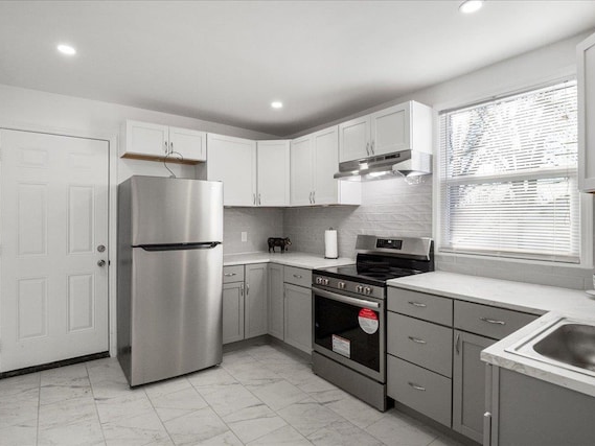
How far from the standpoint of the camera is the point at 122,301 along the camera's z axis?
119 inches

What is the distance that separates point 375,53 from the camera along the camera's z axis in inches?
94.1

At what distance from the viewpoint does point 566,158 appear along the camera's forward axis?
2222mm

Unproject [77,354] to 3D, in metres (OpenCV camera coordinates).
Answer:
(-2.08, 1.24, 3.18)

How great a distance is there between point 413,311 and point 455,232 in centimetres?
94

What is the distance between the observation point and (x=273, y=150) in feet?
13.0

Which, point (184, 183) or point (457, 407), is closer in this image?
point (457, 407)

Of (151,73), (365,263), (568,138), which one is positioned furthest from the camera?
(365,263)

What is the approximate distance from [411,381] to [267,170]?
103 inches

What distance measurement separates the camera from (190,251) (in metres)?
2.94

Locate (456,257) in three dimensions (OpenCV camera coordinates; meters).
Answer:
(1.27, 0.28, 2.75)

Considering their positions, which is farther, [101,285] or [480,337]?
[101,285]

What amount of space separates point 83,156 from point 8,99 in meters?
0.69

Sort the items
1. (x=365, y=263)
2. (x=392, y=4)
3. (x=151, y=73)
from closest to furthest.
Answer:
1. (x=392, y=4)
2. (x=151, y=73)
3. (x=365, y=263)

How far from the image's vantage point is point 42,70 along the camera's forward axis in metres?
2.60

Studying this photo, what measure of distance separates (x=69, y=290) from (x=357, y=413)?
108 inches

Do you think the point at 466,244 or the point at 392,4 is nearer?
the point at 392,4

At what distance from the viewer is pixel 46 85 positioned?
2885 millimetres

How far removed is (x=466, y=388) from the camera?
6.50 feet

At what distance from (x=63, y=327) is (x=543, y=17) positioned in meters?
4.31

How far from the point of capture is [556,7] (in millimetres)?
1871

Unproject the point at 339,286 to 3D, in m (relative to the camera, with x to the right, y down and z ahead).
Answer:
(0.34, 0.51, 2.76)

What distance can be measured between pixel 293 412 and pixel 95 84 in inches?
120
